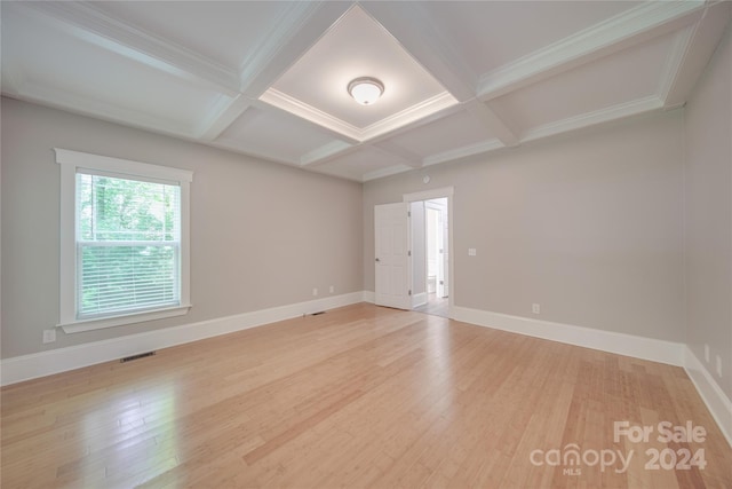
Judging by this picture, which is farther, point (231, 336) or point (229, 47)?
point (231, 336)

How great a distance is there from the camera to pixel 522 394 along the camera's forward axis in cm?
231

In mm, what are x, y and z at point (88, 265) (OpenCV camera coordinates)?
(-3089, 229, 2961)

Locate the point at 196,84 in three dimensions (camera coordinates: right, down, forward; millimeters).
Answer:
(-1530, -1442, 2395)

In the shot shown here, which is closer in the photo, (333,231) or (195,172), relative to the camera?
(195,172)

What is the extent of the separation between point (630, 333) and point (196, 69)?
520cm

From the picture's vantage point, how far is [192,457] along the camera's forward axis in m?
1.65

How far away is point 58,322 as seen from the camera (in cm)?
278

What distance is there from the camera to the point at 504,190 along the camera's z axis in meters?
4.07

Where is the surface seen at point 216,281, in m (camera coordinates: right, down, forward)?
(-2.21, 0.54, 3.93)

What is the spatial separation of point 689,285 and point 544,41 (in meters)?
2.78

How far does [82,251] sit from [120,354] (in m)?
1.25

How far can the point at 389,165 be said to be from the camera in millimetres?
5129

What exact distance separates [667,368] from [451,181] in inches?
136

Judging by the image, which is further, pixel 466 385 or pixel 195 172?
pixel 195 172

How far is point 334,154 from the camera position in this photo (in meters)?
4.12

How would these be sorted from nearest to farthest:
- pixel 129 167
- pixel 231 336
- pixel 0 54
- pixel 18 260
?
pixel 0 54 < pixel 18 260 < pixel 129 167 < pixel 231 336

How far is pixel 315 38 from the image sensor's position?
74.6 inches

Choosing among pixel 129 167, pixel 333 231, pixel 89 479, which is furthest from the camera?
pixel 333 231

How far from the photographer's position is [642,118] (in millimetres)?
3002

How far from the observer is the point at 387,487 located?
1.43m

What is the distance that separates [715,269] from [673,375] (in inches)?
50.1

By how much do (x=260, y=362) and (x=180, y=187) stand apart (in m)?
2.55
